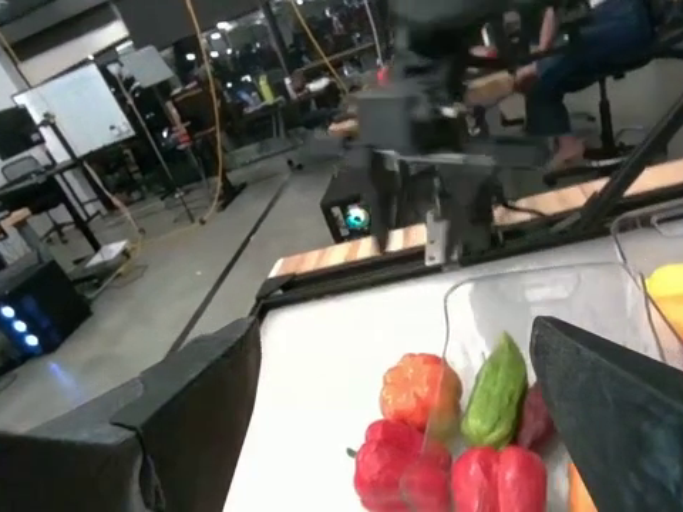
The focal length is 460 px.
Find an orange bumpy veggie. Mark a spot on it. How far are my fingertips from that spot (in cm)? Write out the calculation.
Where the fingertips would meet: pixel (395, 341), depth ≈ 11.0 cm
Orange bumpy veggie: pixel (423, 386), depth ≈ 41.6 cm
Ahead = object depth − fingertip depth = 41.6 − 11.0 = 30.6 cm
Right of the fingertips ≈ 5.3 cm
Down from the fingertips ≈ 9.4 cm
Straight-line distance = √(ahead² + right² + down²) = √(30.6² + 5.3² + 9.4²) = 32.4 cm
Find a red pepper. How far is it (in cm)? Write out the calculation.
Location: (400, 460)
Edges: (356, 465), (448, 465)
Size in pixels = 448 − 356 = 92 px
Actual size ≈ 7.2 cm
Depth = focal length × actual size ÷ size in pixels = 460 × 7.2 ÷ 92 = 36.0 cm
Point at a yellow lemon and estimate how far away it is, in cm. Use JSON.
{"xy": [679, 278], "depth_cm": 43.7}
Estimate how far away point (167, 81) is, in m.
4.289
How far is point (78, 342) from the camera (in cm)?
302.3
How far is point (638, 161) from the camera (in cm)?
57.4
